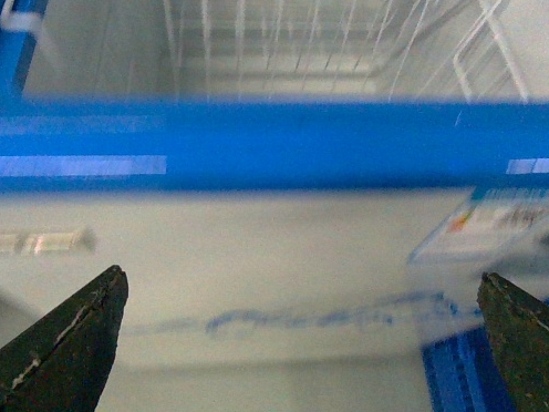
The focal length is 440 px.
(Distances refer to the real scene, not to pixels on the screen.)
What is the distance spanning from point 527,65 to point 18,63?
14.02 inches

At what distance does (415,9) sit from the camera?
0.51m

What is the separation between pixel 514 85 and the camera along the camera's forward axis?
0.37m

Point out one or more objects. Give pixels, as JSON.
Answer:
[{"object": "blue crate", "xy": [462, 409]}]

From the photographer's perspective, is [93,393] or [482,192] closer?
[93,393]

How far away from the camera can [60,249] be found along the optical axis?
0.700 ft

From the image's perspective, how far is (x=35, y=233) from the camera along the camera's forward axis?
0.20m

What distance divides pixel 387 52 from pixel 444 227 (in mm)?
405

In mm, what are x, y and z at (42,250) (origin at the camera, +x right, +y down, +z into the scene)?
(-114, 22, 213)

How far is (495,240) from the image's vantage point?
0.793ft

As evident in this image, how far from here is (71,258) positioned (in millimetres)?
221

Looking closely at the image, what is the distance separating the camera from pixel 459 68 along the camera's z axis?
1.422ft

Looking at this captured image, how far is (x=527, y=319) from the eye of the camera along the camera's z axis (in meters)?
0.09

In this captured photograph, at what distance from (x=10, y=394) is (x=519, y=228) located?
236 mm

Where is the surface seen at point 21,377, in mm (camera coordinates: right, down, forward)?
(-38, 25, 65)
